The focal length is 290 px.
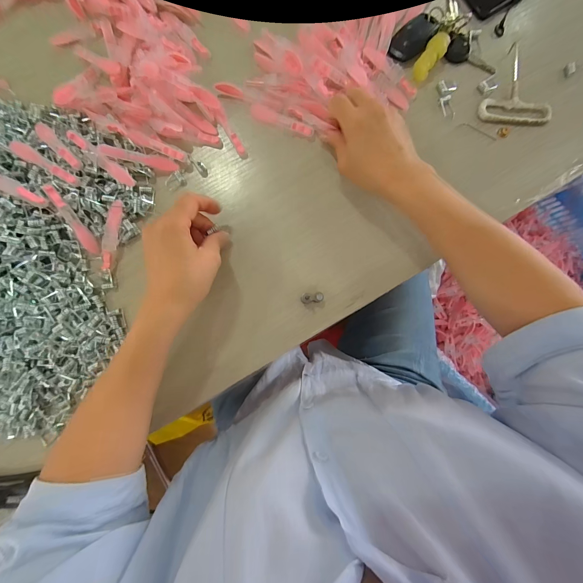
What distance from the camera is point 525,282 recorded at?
0.798 feet

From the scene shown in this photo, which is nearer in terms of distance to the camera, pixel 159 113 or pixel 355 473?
pixel 355 473

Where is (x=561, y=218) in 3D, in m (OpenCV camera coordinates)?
(0.824, -0.223, 0.889)

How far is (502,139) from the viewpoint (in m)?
0.347

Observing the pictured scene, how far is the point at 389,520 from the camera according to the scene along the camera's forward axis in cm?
19.2

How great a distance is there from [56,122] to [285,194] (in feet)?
0.884

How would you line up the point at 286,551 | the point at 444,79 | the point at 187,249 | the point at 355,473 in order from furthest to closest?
the point at 444,79
the point at 187,249
the point at 355,473
the point at 286,551

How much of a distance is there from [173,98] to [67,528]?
40.7 cm

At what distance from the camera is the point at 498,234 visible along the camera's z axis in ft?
0.805

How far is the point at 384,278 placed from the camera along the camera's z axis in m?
0.332

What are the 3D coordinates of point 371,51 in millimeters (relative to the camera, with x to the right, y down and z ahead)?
(95, -284, 344)

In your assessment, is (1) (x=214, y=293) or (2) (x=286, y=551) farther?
(1) (x=214, y=293)

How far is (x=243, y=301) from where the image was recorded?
32.9 centimetres

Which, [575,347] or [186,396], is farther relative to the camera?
[186,396]

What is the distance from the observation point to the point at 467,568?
0.160 metres

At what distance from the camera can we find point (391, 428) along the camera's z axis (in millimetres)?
232

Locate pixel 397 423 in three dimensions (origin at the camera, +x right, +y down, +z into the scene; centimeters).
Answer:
(8.4, 10.5, 23.2)

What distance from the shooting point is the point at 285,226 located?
1.102ft

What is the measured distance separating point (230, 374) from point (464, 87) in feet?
1.428

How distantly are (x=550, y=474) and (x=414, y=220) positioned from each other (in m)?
0.211

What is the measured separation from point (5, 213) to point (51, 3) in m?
0.273

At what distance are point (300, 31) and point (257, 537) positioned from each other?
49.5 cm

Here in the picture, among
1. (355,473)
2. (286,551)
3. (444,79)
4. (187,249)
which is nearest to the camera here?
(286,551)
